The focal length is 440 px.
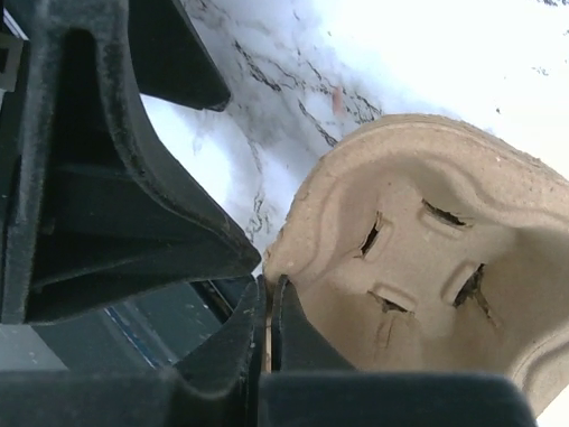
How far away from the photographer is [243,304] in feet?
0.39

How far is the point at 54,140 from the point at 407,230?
0.13m

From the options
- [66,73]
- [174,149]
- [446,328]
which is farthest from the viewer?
[174,149]

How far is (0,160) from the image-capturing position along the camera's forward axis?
0.09 metres

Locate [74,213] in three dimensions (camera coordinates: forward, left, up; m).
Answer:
(0.108, 0.051, 0.000)

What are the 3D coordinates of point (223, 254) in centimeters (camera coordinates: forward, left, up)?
(14.7, 2.0, -1.4)

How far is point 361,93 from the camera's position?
0.666ft

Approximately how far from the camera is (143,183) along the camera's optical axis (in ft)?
0.30

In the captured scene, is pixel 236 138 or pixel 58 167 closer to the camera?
pixel 58 167

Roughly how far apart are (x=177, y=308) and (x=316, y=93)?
0.15 m

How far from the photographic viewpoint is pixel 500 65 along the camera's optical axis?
18.6 cm

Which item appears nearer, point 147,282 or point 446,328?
point 147,282

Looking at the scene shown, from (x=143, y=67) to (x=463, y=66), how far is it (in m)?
0.14

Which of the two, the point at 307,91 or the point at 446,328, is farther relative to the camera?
the point at 307,91

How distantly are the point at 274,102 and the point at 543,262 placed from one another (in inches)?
5.28

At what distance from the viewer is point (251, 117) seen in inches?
8.61

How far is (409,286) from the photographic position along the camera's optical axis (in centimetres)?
18.1

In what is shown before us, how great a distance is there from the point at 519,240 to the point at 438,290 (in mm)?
39

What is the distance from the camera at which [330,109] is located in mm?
209

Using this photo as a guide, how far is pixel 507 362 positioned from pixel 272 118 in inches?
5.72

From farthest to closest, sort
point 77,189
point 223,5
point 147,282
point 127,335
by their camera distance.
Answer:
1. point 127,335
2. point 223,5
3. point 147,282
4. point 77,189

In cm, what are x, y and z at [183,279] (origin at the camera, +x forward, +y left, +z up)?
(15.0, 3.5, -2.3)

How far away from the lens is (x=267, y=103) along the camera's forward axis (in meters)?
0.21
